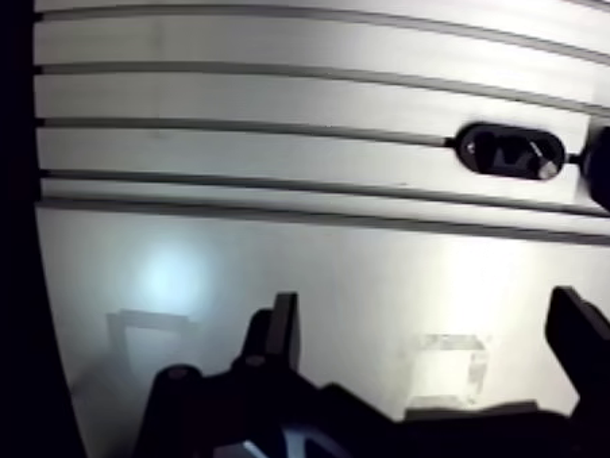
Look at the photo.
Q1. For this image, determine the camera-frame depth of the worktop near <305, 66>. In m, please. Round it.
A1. 0.42 m.

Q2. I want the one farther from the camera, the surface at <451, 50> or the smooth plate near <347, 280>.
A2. The smooth plate near <347, 280>.

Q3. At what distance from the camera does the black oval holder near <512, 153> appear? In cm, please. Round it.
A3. 43 cm.

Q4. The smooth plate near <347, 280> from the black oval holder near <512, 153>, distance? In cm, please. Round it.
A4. 19 cm.

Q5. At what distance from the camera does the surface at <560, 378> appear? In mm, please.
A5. 515 mm.

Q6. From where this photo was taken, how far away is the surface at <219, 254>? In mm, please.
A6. 471 mm.

